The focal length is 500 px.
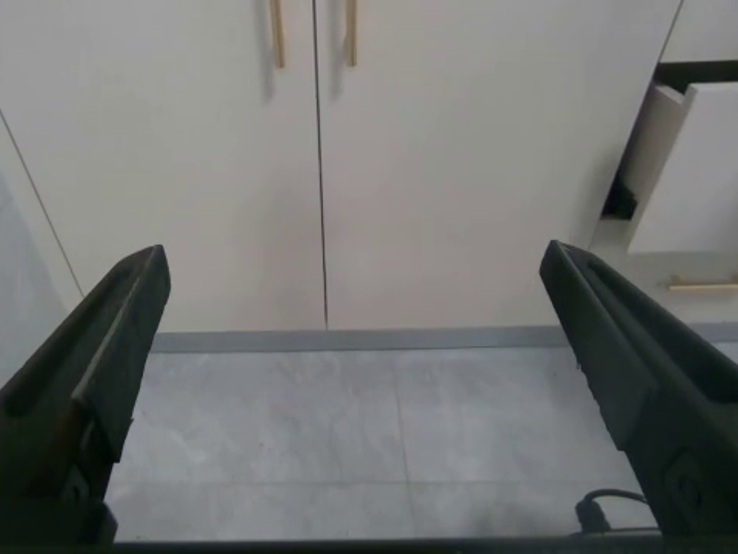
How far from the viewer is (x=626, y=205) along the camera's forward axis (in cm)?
73.2

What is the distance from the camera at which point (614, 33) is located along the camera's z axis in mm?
603

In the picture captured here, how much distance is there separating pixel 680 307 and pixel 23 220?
3.593 ft

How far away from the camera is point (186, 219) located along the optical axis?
714 mm

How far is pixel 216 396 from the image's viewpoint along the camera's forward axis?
0.904 metres

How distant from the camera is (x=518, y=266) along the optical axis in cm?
83.0

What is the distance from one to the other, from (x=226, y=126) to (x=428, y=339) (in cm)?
56.9

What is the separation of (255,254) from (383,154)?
0.253m

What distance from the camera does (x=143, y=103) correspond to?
0.600 metres

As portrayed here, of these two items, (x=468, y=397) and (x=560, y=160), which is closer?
(x=560, y=160)

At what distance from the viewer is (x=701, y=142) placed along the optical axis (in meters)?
0.619

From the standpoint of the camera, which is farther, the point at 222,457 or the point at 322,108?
the point at 222,457

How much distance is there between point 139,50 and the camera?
1.837 ft

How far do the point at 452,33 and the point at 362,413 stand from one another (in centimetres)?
62.0

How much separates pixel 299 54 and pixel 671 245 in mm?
569

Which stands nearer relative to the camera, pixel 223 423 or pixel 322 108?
pixel 322 108

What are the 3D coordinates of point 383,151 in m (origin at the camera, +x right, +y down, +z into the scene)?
(0.018, -0.168, 0.678)

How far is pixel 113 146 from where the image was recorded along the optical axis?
0.631 m

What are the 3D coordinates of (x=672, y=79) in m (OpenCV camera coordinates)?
(0.375, -0.245, 0.650)

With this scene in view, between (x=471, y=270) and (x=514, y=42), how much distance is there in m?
0.349

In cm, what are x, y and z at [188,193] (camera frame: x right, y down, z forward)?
(-25.6, -11.9, 68.6)
